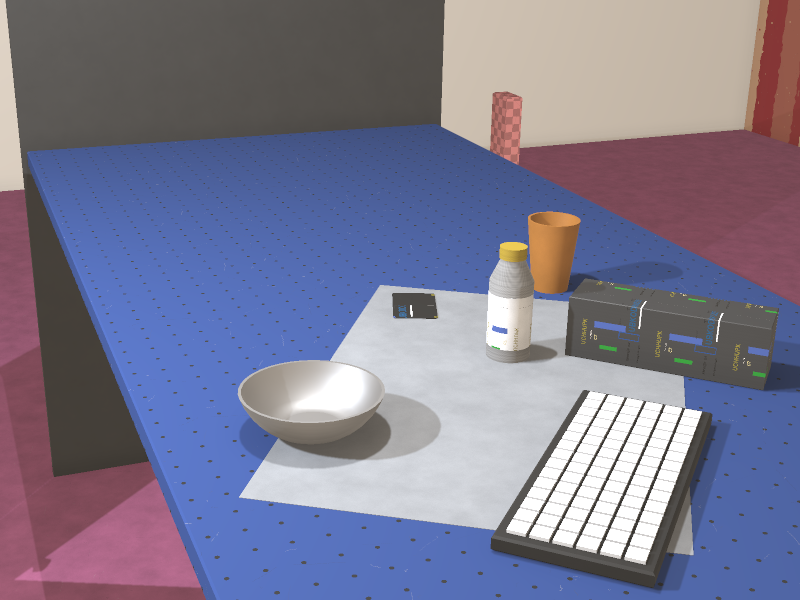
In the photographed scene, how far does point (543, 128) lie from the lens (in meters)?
5.265

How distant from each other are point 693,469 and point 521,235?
0.727 metres

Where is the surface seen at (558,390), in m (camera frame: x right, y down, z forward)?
(0.166, 0.095, 1.198)

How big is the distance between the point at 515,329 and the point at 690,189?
140.32 inches

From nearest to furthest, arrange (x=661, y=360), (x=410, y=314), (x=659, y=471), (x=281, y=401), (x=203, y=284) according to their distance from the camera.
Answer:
(x=659, y=471)
(x=281, y=401)
(x=661, y=360)
(x=410, y=314)
(x=203, y=284)

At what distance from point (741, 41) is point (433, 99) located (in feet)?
11.819

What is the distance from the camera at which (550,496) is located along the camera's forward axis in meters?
0.968

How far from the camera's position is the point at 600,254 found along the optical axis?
1.626 meters

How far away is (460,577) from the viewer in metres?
0.880

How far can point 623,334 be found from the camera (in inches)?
49.19

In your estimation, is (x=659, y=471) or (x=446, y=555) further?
(x=659, y=471)

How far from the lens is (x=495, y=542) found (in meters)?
0.910

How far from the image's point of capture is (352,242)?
1.657m

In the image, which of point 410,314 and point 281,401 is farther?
point 410,314

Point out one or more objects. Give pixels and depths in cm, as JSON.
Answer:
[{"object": "bottle", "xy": [510, 306], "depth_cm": 123.8}, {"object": "bowl", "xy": [311, 399], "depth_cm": 114.4}]

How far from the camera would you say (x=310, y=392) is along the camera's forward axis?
1148 mm

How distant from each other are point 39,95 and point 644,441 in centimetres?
146.7

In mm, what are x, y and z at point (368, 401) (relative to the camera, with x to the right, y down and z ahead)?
(-31, 99, 1114)
